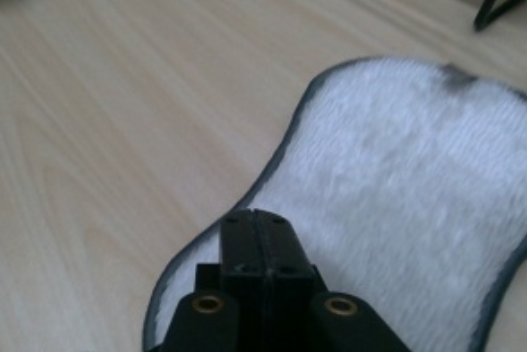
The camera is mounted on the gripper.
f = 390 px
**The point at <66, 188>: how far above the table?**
roughly 0.0 cm

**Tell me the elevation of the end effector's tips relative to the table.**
roughly 3.7 cm

